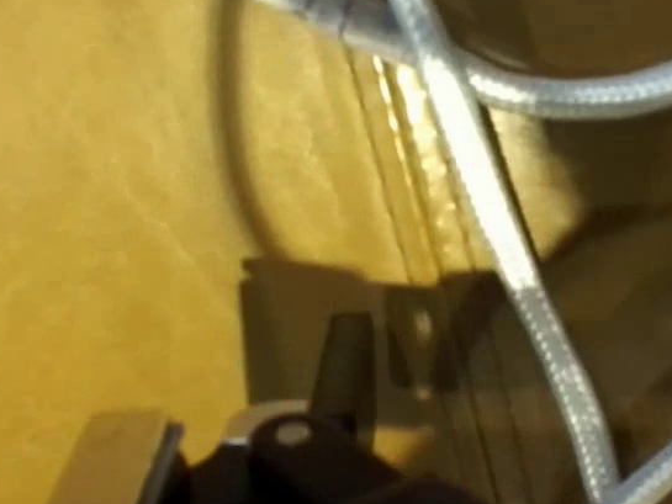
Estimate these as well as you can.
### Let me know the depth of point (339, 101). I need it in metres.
approximately 0.147m

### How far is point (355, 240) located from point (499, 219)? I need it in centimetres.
approximately 2.5cm

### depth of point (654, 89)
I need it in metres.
approximately 0.133m

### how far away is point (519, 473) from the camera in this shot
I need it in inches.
approximately 6.3in

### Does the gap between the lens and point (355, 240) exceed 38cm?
nope

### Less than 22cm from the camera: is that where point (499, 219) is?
yep

